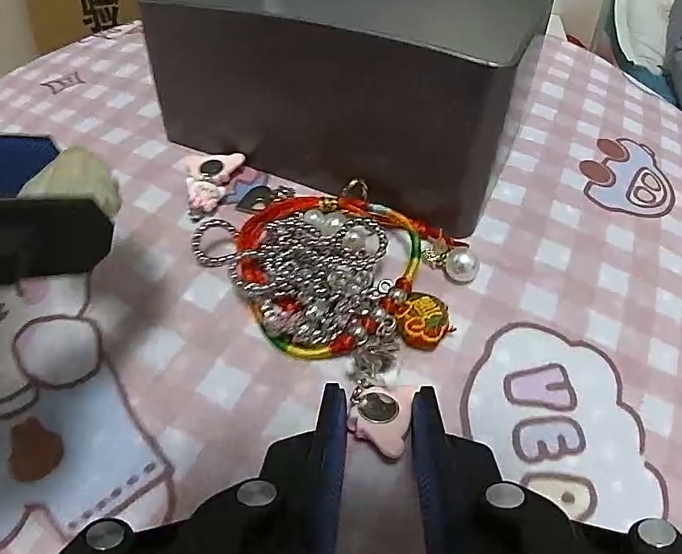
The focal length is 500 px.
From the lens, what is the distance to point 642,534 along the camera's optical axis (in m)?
0.061

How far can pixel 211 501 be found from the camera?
0.251ft

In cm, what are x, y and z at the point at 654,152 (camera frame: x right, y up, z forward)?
(16.0, 6.5, 21.4)

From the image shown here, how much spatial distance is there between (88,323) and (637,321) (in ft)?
0.600

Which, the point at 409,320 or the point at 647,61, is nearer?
the point at 409,320

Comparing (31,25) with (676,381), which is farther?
(31,25)

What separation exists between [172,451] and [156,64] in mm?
144

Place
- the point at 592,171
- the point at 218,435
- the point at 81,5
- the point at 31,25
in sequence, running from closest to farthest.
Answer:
1. the point at 218,435
2. the point at 592,171
3. the point at 81,5
4. the point at 31,25

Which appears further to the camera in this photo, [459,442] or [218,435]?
[218,435]

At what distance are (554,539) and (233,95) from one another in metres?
0.167

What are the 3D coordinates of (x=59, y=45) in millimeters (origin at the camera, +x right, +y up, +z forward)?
(-587, 471, 827)

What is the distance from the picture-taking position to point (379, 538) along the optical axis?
0.109m

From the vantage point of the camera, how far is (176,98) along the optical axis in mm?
185

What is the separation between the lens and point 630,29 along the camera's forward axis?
3.018 ft

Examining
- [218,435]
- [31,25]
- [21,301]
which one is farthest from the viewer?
[31,25]

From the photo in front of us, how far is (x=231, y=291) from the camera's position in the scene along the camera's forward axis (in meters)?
0.156

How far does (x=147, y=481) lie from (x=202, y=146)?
5.36 inches

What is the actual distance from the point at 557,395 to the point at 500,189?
89mm

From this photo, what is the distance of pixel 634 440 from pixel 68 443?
16.3 cm

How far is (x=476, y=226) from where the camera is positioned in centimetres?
17.5

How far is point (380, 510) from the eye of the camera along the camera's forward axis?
114mm

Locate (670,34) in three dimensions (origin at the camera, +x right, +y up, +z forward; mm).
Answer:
(727, 550, 840)

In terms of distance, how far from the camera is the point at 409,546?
0.108 meters
